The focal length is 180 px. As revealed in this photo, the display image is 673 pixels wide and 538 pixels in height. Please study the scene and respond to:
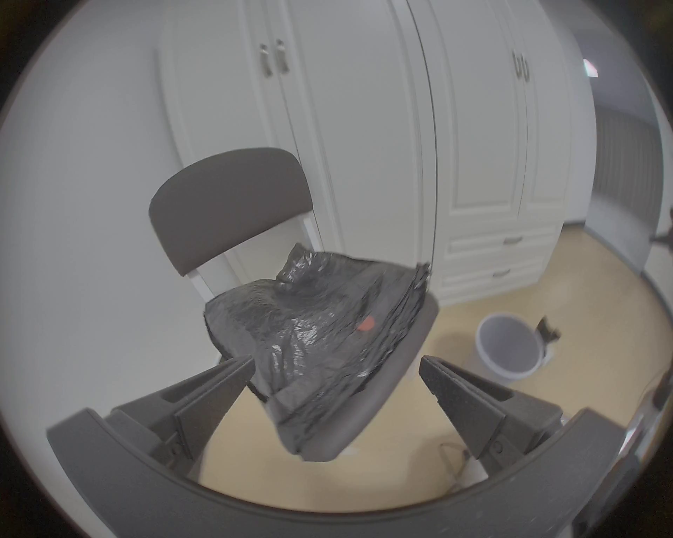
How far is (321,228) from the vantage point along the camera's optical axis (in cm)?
58.9

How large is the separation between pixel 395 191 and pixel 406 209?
0.072 metres

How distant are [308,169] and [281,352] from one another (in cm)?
47.7

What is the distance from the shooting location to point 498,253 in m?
0.623

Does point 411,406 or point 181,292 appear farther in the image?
point 181,292

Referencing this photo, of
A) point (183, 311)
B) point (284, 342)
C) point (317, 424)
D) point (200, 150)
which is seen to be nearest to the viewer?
point (317, 424)

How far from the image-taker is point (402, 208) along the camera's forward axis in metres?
0.545

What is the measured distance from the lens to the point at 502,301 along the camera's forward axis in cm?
73.0

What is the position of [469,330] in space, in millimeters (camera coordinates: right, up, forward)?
(595, -273, 674)

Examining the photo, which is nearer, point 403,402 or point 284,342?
point 284,342

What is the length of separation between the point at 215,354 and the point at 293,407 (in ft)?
2.631

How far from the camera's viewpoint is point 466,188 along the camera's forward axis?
490 mm

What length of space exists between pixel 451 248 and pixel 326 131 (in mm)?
587

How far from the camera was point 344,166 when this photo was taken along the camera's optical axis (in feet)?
1.567

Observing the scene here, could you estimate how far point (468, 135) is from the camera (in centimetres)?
39.3

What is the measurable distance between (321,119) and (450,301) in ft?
2.968

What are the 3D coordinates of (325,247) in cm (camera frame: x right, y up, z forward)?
(-3.9, 7.6, 63.2)

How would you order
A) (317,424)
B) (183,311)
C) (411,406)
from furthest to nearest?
(183,311) > (411,406) > (317,424)

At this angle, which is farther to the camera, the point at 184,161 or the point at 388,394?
the point at 184,161

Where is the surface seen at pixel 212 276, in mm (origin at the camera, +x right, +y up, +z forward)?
(-541, -31, 701)

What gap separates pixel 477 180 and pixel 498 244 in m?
0.314

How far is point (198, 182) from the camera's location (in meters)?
0.294

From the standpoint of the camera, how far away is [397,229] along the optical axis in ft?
1.928
